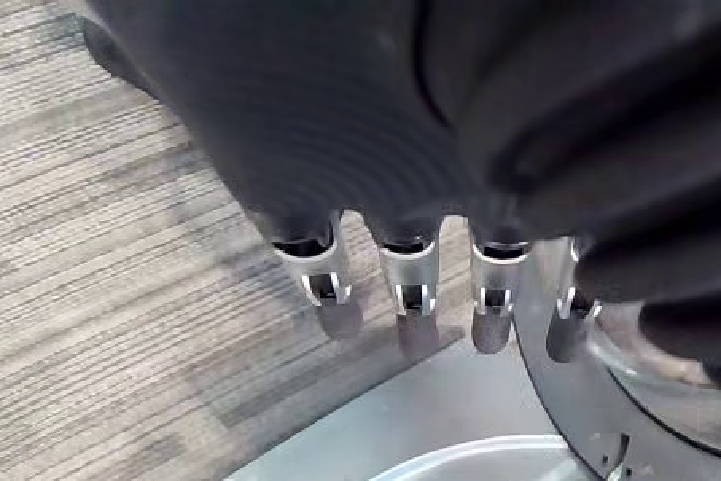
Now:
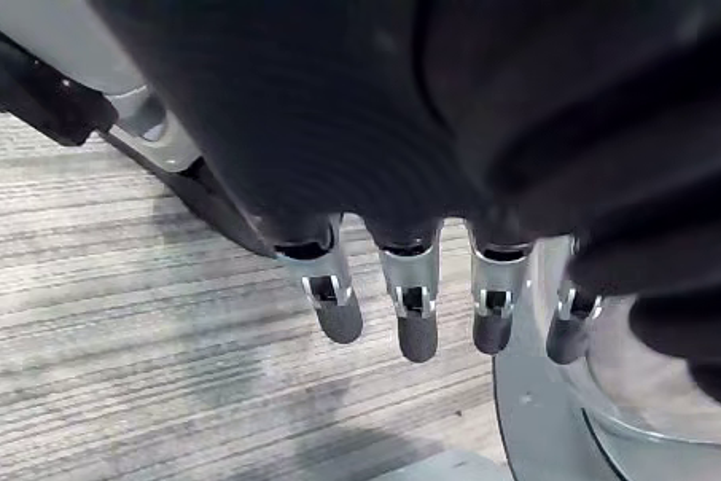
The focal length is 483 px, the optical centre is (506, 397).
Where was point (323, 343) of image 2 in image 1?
hidden
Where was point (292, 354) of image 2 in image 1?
hidden
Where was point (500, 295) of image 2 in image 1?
on the gripper
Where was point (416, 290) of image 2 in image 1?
on the gripper
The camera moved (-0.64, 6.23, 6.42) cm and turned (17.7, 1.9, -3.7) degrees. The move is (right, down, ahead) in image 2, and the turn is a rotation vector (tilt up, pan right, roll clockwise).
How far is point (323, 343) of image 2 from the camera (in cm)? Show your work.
In image 1: hidden, so can't triangulate
Estimated depth ≈ 55.7 cm
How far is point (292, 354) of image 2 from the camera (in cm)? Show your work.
In image 1: hidden, so can't triangulate
Estimated depth ≈ 53.9 cm
